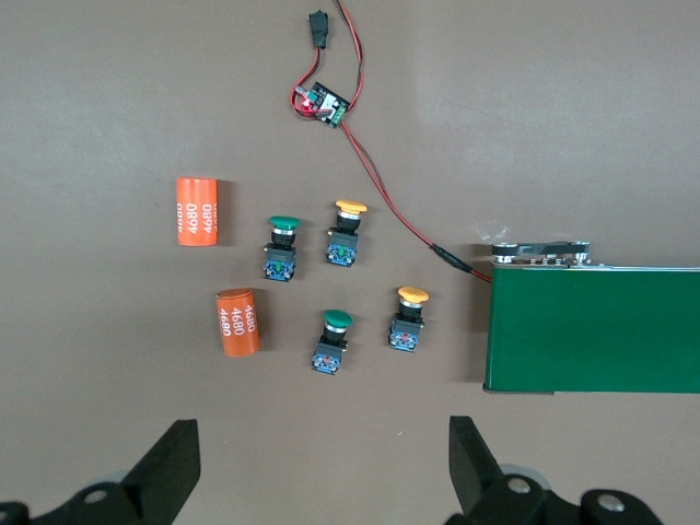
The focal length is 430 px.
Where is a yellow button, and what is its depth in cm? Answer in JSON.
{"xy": [417, 295], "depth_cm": 52.6}
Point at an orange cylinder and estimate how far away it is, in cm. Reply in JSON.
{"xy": [198, 229], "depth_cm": 50.5}
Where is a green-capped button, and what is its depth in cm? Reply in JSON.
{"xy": [336, 317], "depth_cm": 54.0}
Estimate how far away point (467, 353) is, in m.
0.57
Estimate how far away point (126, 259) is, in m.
0.56
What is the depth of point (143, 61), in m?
0.51
